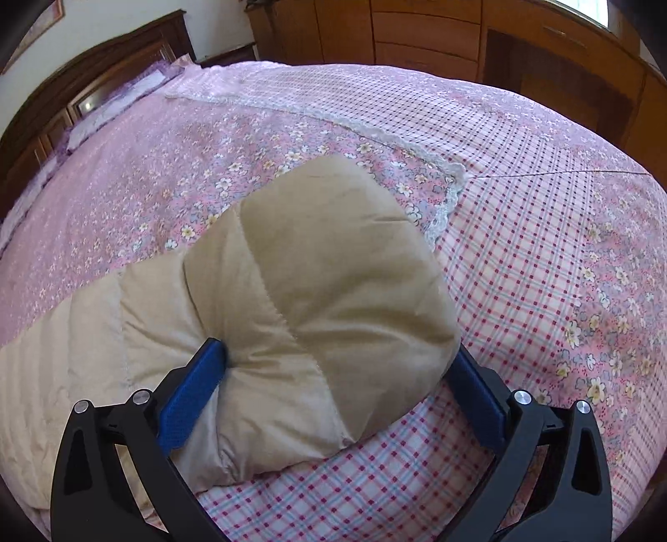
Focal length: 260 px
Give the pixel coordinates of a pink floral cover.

(158, 187)

